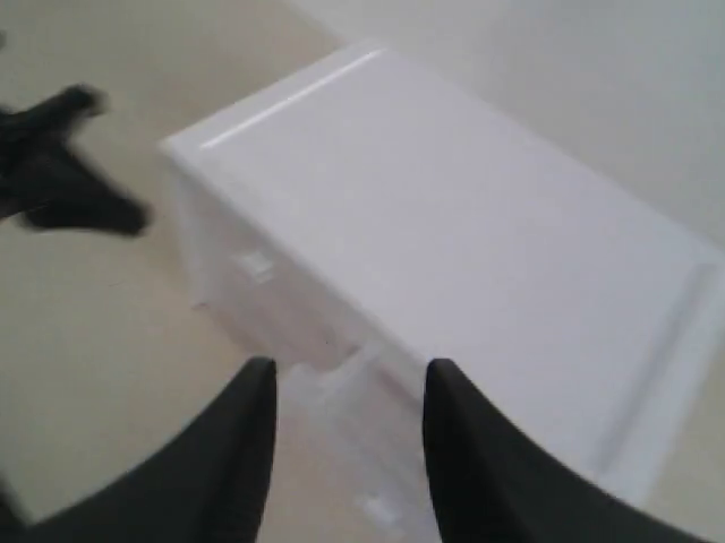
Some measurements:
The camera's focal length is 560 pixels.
[request] need distance the spot at column 111, row 201 to the spot at column 719, row 117
1. 55.9 cm 2. 25.7 cm
[reply] 1.
[request] Could you estimate how far the spot at column 588, row 41 is from the camera?
1. 32.4 cm 2. 17.5 cm 3. 59.7 cm 4. 110.1 cm
[reply] 3.
[request] Determine whether the spot at column 426, row 520 is positioned farther from the camera than the spot at column 111, row 201.
1. No 2. Yes
[reply] 2.
[request] How far is the spot at column 580, row 510 from where the picture was taken?
1. 6.7 cm 2. 14.3 cm
[reply] 1.
[request] In this photo, does the spot at column 719, row 117 lie less than 90 cm from the point the shot was taken from?
1. Yes 2. No
[reply] 1.
